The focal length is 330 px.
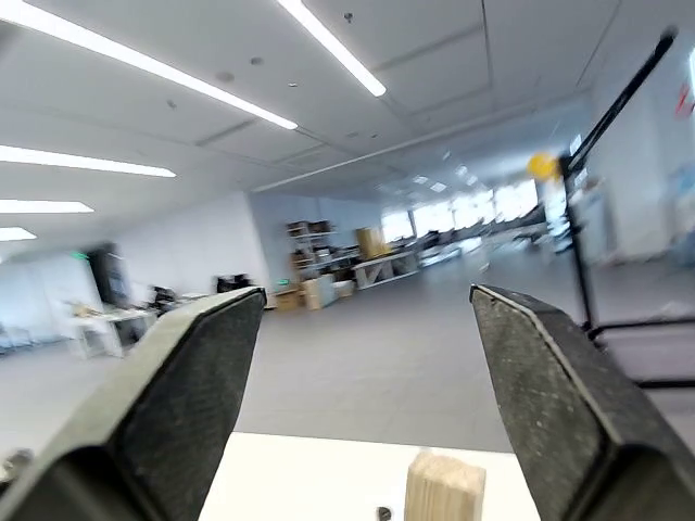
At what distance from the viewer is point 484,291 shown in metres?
0.091

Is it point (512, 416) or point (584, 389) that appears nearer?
point (584, 389)

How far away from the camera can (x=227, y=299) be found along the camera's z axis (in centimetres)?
8.1

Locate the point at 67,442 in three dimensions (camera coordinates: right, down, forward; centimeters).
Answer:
(-4.4, 2.5, 4.9)

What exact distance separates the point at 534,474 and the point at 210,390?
68 millimetres

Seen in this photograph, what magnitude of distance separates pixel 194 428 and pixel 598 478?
70 millimetres

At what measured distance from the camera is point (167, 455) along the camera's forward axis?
0.060 meters

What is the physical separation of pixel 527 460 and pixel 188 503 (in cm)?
6.9

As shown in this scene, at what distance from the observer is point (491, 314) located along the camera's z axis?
0.280ft

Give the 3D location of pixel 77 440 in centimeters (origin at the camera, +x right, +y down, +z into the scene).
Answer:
(-4.2, 2.5, 5.0)

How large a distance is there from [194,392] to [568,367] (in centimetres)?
6.9

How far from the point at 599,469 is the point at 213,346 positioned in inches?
2.81

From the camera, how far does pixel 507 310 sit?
7.6 centimetres

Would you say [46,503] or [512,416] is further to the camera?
[512,416]

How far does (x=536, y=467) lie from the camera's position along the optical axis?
0.064 metres

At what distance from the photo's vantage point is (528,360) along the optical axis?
67 mm

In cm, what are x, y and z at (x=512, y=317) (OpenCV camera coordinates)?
(3.5, 0.9, 7.5)

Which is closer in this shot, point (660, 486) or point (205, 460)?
point (660, 486)

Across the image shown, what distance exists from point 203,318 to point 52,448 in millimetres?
30

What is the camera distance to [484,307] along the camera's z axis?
8.9 centimetres

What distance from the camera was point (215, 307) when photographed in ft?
0.243
